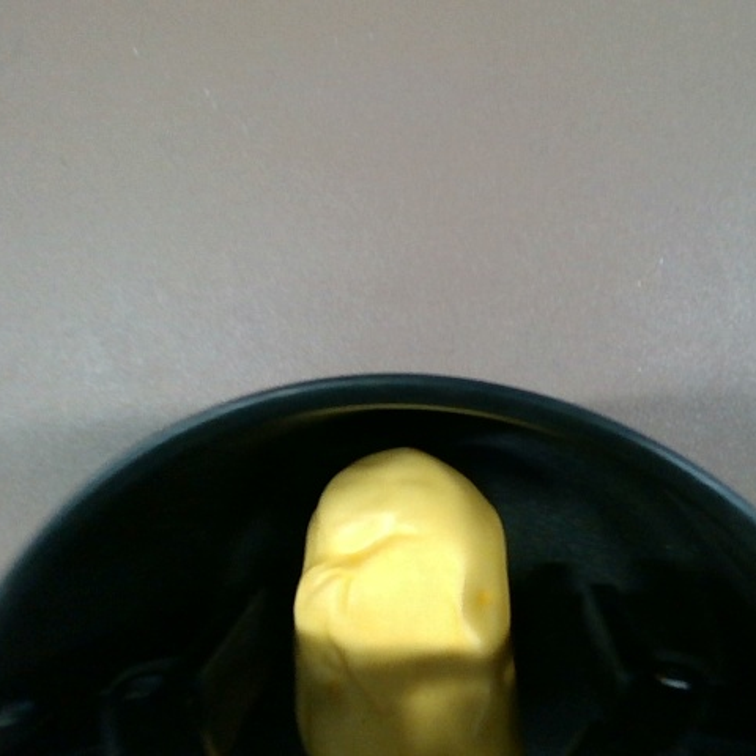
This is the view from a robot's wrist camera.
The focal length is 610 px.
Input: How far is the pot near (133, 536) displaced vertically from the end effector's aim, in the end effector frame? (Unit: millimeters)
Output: Up by 32 mm
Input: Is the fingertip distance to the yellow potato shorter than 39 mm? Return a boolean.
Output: False
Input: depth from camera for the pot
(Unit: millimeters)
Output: 124 mm
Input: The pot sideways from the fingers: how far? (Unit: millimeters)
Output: Left by 58 mm
